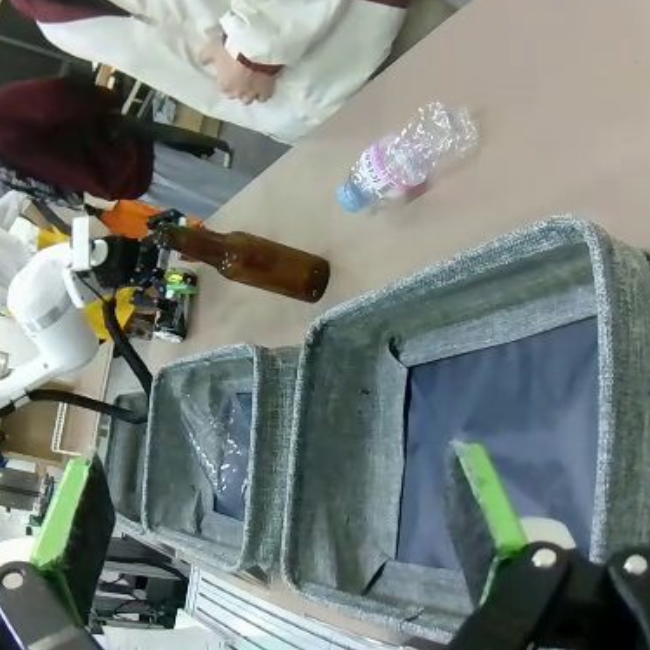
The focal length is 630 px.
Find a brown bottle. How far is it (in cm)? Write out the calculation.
Pixel: (252, 261)
Opposite edges: (159, 230), (326, 284)
Apparent size = √((326 - 159)² + (284 - 230)²) = 176 px
Actual size ≈ 19.0 cm
Depth = focal length × actual size / apparent size = 630 × 19.0 / 176 = 68.0 cm
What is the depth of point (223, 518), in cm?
74.3
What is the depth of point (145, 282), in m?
0.917
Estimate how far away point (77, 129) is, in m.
2.239
